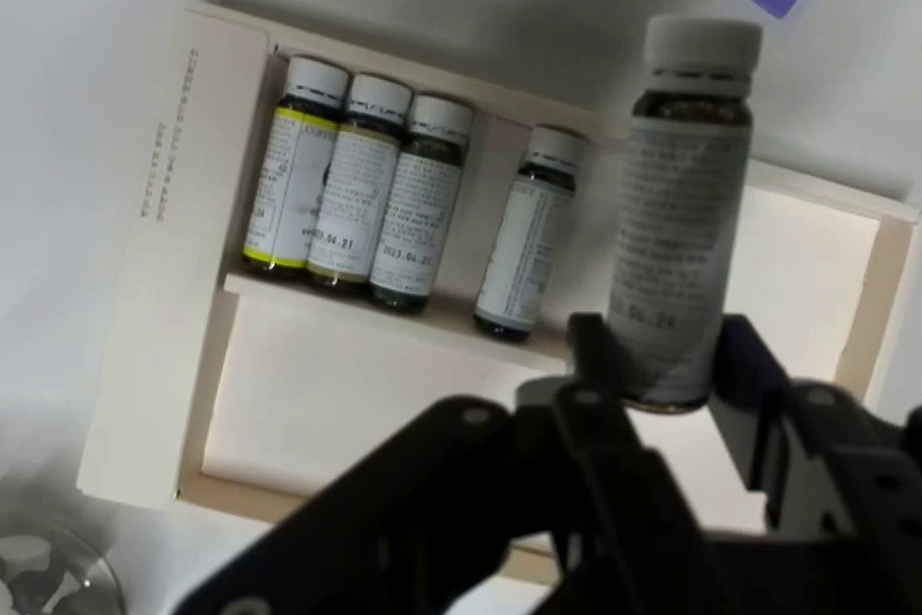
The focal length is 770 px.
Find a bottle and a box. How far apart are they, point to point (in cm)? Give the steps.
Bottle: pixel (683, 214), depth ≈ 15.5 cm
Box: pixel (341, 398), depth ≈ 30.5 cm
Offset across the image ≈ 12.0 cm
Depth offset = 30.5 - 15.5 = 15.0 cm
Straight-line distance = sqrt(offset across the image^2 + depth offset^2) = sqrt(12.0^2 + 15.0^2) = 19.2 cm
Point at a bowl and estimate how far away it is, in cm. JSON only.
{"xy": [109, 593], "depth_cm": 30.8}
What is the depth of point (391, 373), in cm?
30.5
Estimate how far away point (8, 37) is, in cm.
29.1
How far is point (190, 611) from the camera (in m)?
0.08
